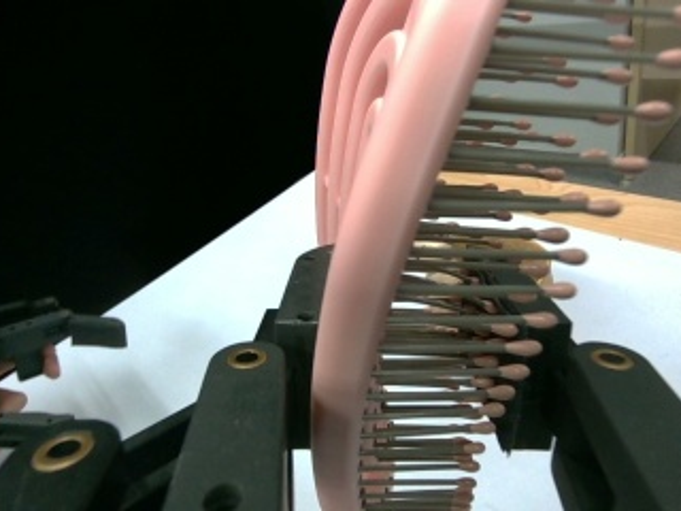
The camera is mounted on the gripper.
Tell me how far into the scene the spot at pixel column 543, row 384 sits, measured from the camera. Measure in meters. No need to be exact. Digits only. 0.08
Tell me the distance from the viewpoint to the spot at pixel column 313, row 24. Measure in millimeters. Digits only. 1368
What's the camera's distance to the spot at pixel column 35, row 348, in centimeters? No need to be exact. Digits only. 35
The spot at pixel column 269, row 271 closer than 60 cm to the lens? Yes
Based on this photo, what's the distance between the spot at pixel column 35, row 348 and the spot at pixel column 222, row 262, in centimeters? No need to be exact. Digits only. 21
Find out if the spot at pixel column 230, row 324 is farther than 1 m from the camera No
